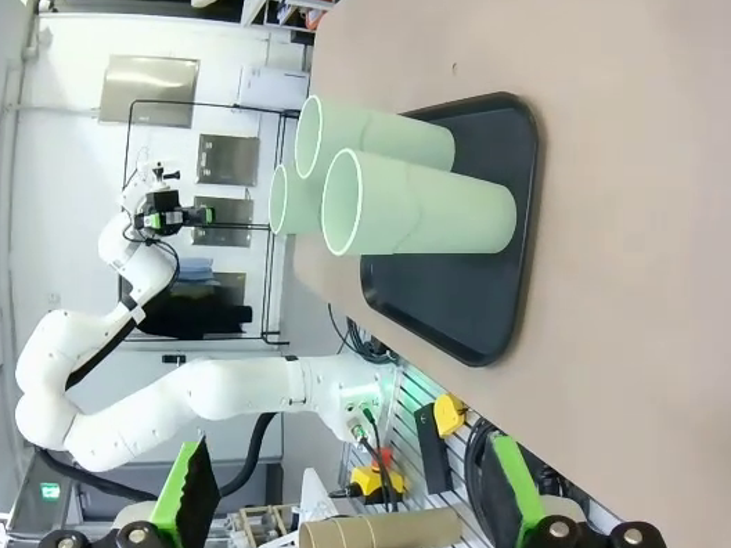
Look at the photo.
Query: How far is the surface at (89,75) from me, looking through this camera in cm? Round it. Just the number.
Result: 358
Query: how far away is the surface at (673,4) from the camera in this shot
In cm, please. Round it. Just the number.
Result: 27
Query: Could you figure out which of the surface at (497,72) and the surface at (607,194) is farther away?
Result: surface at (497,72)
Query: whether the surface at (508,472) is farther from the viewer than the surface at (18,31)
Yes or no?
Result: No
